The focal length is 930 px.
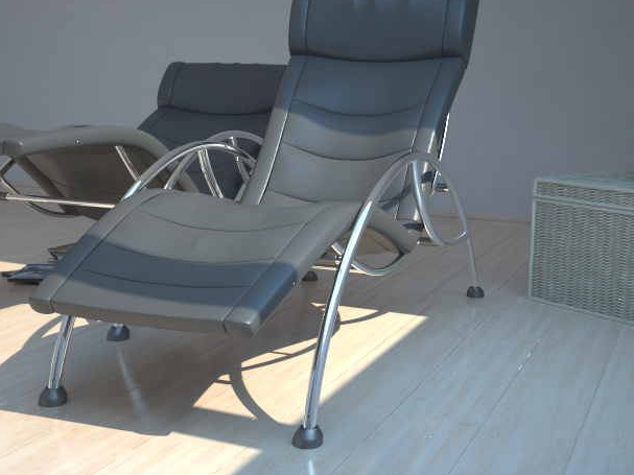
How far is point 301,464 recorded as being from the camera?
7.15 feet

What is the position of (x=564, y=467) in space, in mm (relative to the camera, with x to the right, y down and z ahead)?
(584, 543, 2145)

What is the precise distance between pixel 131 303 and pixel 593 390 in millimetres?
1357

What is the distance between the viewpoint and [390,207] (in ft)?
10.5

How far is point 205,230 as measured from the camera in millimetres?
2574

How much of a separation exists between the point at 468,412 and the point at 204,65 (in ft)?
8.87

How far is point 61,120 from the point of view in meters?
7.18

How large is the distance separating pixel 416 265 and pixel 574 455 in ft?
7.57

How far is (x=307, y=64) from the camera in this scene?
368 centimetres

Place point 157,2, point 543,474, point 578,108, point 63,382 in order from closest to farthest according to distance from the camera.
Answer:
point 543,474 → point 63,382 → point 578,108 → point 157,2

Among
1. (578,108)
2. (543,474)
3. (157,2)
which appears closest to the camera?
(543,474)

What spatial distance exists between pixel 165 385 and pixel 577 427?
1177mm

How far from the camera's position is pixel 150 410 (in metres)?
2.53

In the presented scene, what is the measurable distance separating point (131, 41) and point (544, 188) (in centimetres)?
405

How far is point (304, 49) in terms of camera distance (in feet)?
12.1

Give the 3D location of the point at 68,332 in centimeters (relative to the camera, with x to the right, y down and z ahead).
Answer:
(-68, 26, 261)

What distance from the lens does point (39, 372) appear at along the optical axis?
113 inches

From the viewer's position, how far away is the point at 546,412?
2.50m

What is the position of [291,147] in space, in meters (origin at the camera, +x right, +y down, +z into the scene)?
(-0.09, -0.33, 3.48)

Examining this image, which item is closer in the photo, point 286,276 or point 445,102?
point 286,276

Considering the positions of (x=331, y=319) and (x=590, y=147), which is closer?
(x=331, y=319)

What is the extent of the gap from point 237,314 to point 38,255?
2.80 m
